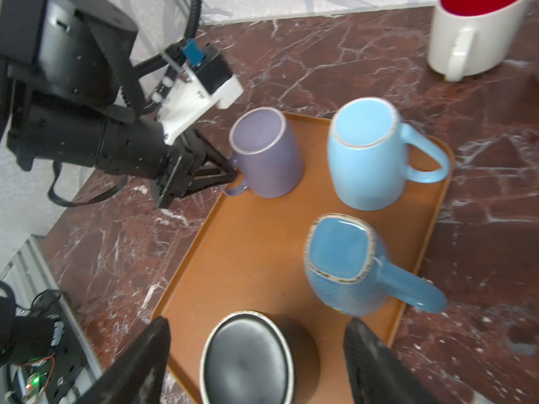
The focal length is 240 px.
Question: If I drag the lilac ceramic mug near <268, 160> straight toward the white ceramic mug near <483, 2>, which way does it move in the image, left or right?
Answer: Right.

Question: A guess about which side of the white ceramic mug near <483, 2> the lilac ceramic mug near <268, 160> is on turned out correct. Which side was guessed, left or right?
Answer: Left.

